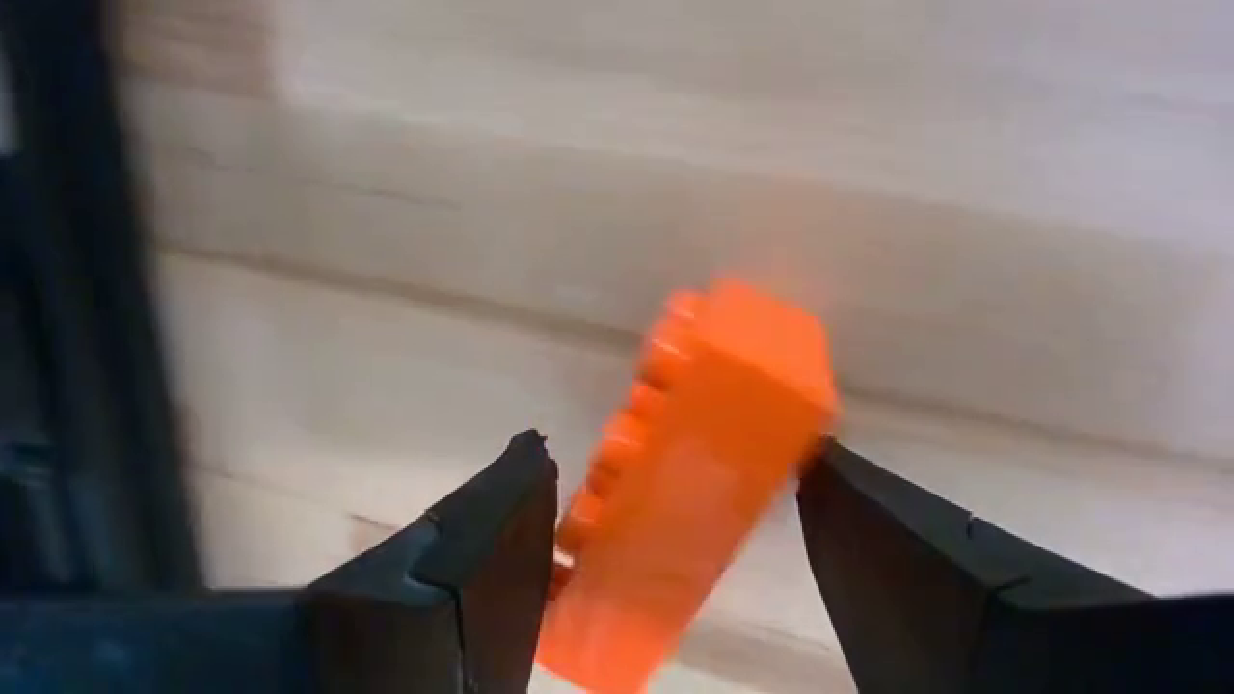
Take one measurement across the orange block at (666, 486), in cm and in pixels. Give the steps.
Physical span ≈ 2.5 cm
Edge pixels: (595, 453), (752, 527)
Span in pixels = √((752 − 595)² + (527 − 453)²) = 174 px
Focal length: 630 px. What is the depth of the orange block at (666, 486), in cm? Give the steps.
Distance = focal length × physical span ÷ span in pixels = 630 × 2.5 ÷ 174 = 9.1 cm
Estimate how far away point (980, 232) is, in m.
0.095
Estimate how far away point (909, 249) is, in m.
0.098
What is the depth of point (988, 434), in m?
0.106
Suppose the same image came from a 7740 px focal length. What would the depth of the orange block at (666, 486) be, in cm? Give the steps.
Distance = focal length × physical span ÷ span in pixels = 7740 × 2.5 ÷ 174 = 111.2 cm
